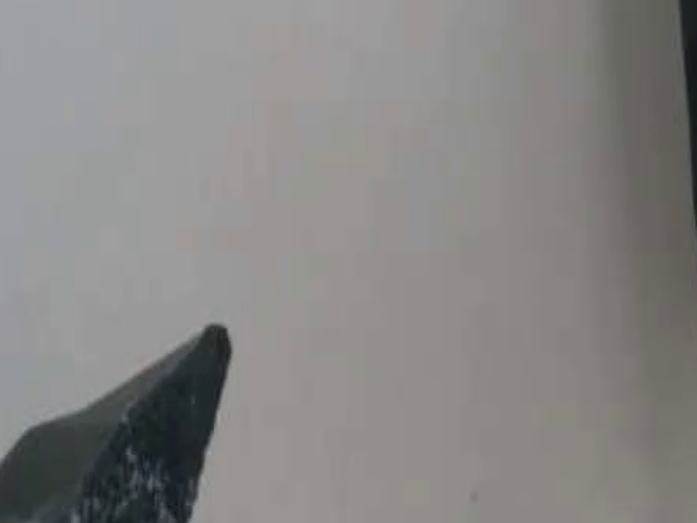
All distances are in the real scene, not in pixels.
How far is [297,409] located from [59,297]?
0.147m

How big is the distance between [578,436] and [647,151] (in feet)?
0.457

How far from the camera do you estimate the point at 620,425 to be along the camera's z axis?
18.33 inches

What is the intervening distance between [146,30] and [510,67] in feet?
0.662

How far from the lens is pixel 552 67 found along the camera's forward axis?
424mm

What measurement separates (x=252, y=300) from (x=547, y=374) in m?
0.180

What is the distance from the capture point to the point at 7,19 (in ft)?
1.524

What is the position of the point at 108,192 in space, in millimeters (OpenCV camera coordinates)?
(-135, -29, 475)

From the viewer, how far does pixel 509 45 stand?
16.71 inches

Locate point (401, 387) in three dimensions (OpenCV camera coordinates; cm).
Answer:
(3.3, 5.8, 47.5)

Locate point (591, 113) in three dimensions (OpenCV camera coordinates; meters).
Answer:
(0.137, -0.063, 0.426)

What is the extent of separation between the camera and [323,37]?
0.439 m

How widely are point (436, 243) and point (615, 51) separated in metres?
0.130

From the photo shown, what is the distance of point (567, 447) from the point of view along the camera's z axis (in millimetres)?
472

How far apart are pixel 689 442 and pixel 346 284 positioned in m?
0.228

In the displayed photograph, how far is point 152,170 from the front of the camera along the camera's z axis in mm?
469

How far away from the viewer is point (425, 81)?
43.5 cm

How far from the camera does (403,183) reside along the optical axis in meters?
0.449
